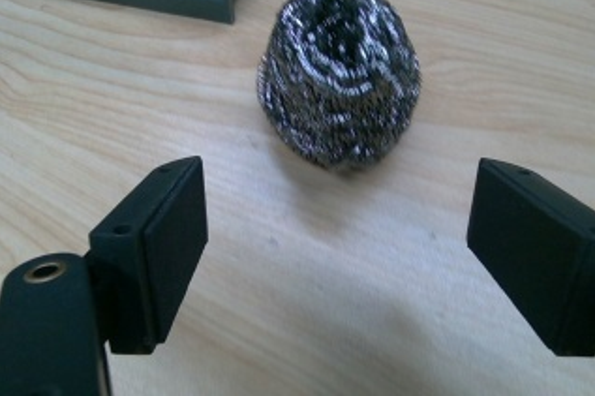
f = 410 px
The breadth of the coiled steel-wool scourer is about 0.058 meters.
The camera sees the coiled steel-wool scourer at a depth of 0.121 meters.
